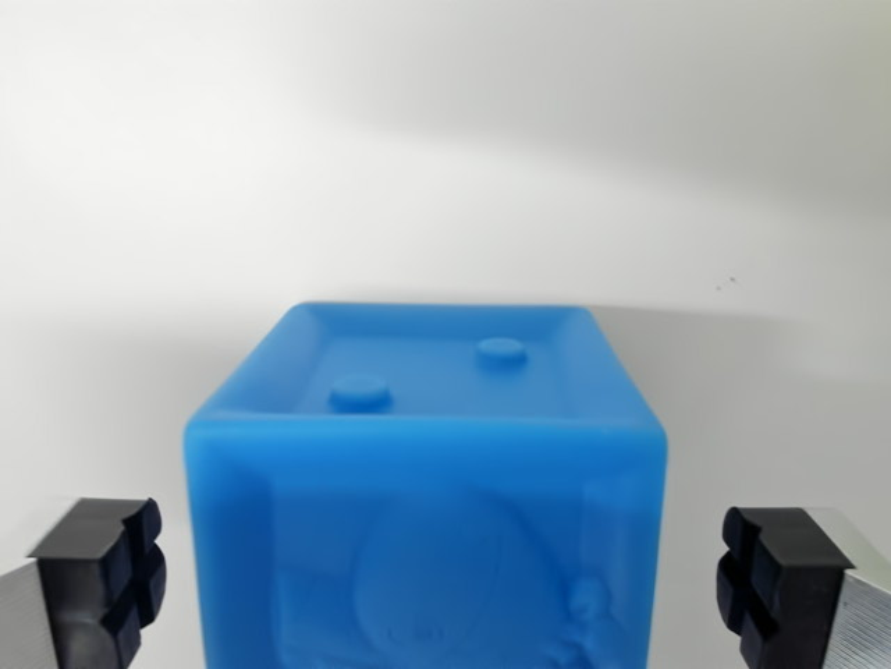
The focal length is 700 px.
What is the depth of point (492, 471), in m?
0.083
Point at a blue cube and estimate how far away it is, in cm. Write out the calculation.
Location: (425, 484)
Edge pixels: (190, 486), (663, 486)
Apparent span = 663 - 190 = 473 px
Actual span ~ 5.5 cm
Distance = focal length * actual span / apparent span = 700 * 5.5 / 473 = 8.1 cm
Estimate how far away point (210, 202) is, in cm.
12.1
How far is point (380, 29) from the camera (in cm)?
11.4
